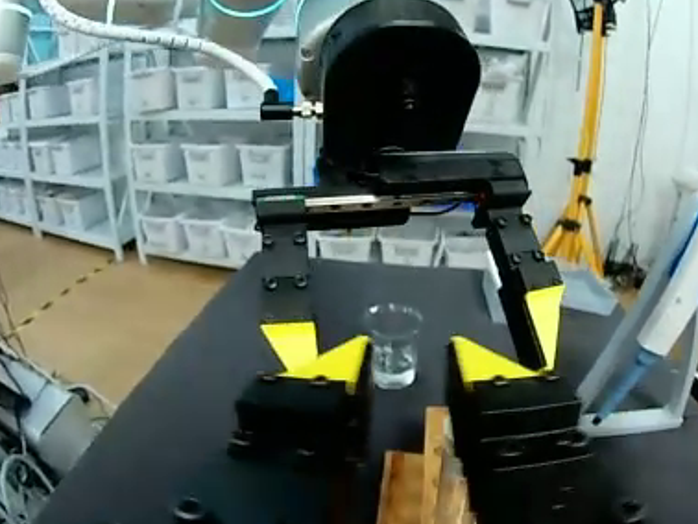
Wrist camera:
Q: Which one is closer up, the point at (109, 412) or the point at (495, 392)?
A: The point at (495, 392)
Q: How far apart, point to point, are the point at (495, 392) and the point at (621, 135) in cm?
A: 262 cm
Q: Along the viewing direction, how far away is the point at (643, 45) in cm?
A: 165 cm
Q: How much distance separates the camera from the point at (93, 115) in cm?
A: 200 cm
